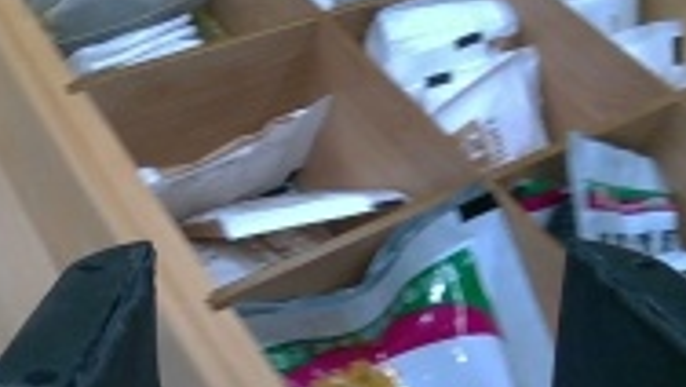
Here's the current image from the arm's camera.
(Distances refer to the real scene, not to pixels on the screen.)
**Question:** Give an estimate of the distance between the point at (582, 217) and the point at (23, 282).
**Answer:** 16.0 cm

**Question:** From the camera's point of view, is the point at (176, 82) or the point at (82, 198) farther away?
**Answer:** the point at (176, 82)

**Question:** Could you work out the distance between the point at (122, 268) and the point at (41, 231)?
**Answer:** 16.0 cm

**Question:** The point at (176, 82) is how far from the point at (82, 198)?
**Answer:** 4.5 cm

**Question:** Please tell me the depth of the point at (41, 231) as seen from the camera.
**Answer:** 23.7 cm

